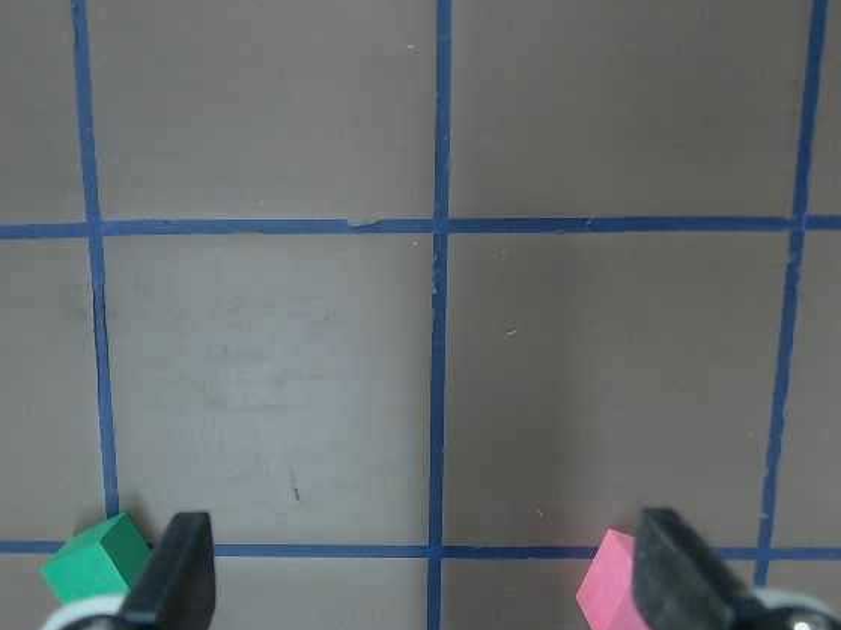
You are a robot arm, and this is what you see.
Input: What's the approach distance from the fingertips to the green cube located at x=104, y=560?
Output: 284 mm.
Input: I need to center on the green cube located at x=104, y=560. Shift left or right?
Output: Left.
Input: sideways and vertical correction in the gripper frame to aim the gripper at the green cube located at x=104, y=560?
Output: Left 199 mm / down 163 mm.
